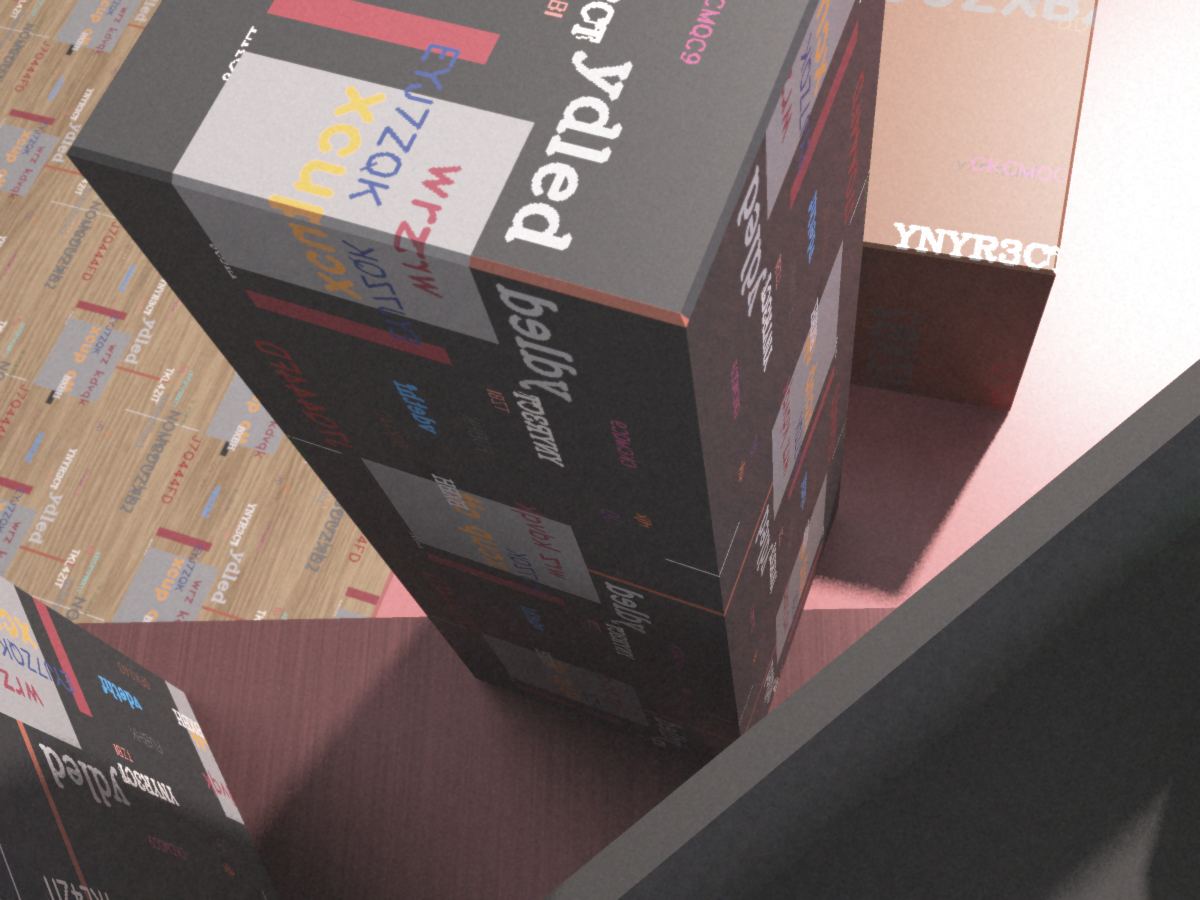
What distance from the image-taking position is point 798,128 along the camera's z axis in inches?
5.79

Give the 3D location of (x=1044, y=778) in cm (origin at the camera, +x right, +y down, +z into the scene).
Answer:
(9.8, 7.2, 30.2)

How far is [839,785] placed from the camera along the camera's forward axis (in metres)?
0.255

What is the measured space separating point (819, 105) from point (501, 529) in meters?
0.082

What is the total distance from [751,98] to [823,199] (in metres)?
0.046

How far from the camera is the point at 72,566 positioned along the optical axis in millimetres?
1388

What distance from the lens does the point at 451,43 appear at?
140 mm

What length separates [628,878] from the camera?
19.1 centimetres

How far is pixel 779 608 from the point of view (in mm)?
274

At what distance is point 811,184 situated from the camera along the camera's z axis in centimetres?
16.5

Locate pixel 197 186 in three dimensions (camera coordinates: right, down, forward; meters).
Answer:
(-0.040, -0.026, 0.137)

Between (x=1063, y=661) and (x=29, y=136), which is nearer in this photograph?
(x=1063, y=661)

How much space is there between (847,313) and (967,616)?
0.059 m

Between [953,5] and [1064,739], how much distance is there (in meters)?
0.168

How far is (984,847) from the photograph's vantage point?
11.72 inches

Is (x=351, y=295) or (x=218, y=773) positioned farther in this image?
(x=218, y=773)

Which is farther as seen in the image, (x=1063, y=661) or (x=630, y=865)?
(x=1063, y=661)
